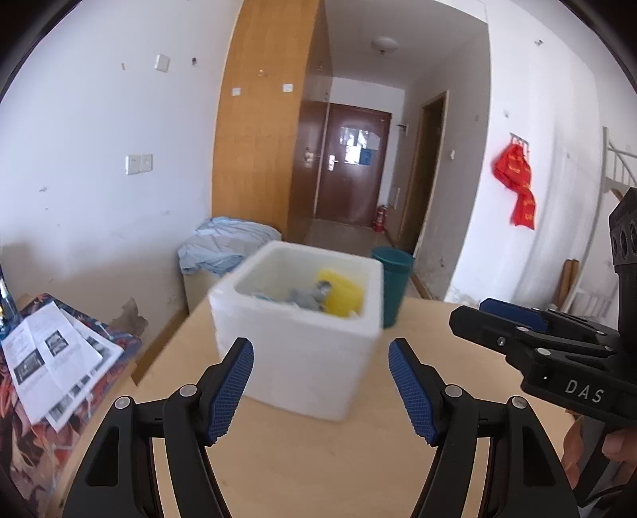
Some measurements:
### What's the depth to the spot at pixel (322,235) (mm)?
3414

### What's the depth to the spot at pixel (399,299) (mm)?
464

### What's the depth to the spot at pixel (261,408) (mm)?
290

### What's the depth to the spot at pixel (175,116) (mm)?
928

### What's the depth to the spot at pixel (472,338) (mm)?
123

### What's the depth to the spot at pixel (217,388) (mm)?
79

